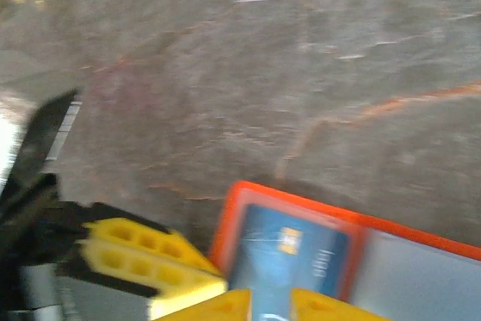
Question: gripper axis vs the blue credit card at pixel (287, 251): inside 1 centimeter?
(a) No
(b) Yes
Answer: (a)

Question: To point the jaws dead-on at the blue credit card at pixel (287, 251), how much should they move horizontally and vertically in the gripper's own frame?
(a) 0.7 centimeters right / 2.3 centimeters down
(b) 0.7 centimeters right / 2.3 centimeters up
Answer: (a)

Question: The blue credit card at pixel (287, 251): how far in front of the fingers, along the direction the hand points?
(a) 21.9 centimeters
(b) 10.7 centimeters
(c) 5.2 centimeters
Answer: (c)

